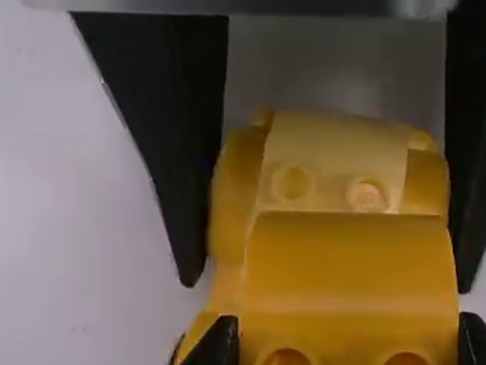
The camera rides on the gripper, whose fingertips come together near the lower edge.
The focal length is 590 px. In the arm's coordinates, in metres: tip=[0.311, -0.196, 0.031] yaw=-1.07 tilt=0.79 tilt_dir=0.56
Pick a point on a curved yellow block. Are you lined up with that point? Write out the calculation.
Curved yellow block: pixel (352, 268)
Where the gripper would land, going straight down: (335, 352)
Error right in the picture ≈ 0.003 m
Error up in the picture ≈ 0.012 m
Picture right, in the arm's axes = (cos(yaw), sin(yaw)) = (cos(-1.07), sin(-1.07)) = (0.480, -0.877)
Picture up, in the arm's axes = (-sin(yaw), cos(yaw)) = (0.877, 0.480)
Move = error right * picture right + error up * picture up = 0.003 * (0.480, -0.877) + 0.012 * (0.877, 0.480) = (0.012, 0.003) m
New position = tip + move = (0.311, -0.196) + (0.012, 0.003) = (0.323, -0.193) m
Distance to move = sqrt(0.012^2 + 0.003^2) = 0.012 m
Lined up (within 0.02 m)? 0.012 < 0.02, so yes
